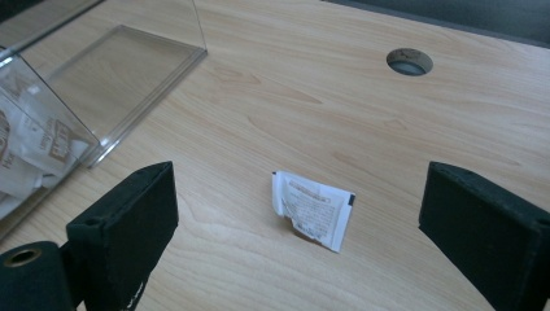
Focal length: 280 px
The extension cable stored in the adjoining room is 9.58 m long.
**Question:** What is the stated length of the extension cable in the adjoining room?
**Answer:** 9.58 m

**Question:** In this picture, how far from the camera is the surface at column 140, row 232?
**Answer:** 7cm.

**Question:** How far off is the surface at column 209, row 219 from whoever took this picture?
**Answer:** Somewhere near 22cm.

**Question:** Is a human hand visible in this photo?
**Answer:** No, none is visible.

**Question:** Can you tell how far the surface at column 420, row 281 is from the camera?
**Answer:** 19cm.

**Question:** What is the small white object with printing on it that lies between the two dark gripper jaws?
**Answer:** It is a small printed sachet.

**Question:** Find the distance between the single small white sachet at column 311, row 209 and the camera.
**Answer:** 21cm or so.

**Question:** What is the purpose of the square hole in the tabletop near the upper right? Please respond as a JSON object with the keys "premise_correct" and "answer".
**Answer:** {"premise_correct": false, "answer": "The hole in the tabletop is round, not square, and its purpose cannot be confirmed from the photo."}

